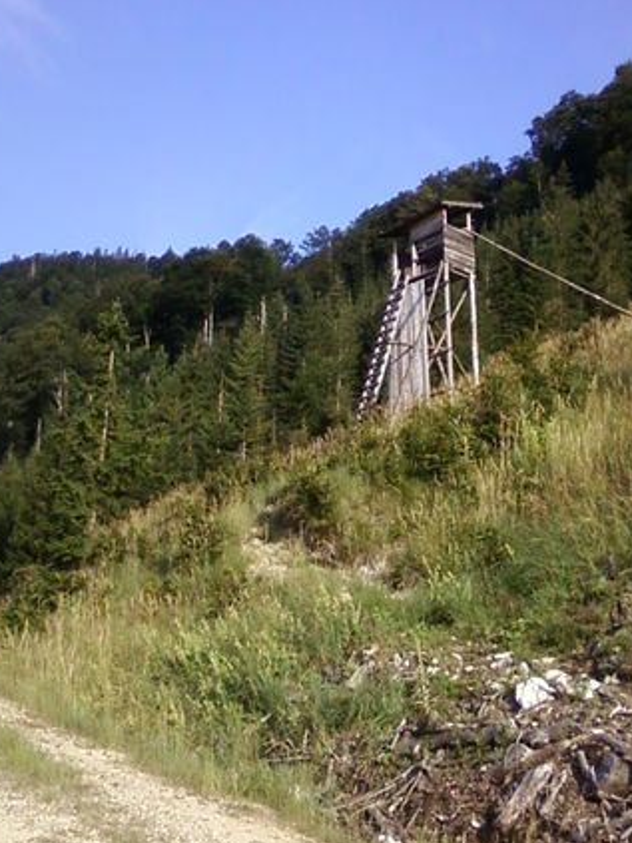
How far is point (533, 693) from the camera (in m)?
4.461
